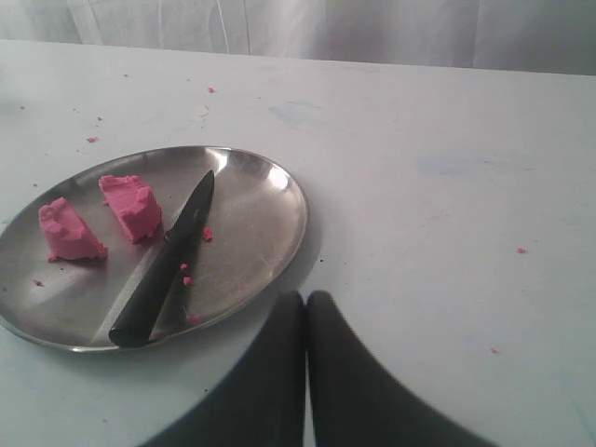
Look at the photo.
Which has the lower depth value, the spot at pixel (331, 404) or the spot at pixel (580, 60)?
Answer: the spot at pixel (331, 404)
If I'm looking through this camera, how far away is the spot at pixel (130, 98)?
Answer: 70.0 centimeters
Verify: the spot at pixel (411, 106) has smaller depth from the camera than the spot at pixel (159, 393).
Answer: no
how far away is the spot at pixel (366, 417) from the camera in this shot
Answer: 6.3 centimeters
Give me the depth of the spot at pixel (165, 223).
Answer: 42.3 centimeters
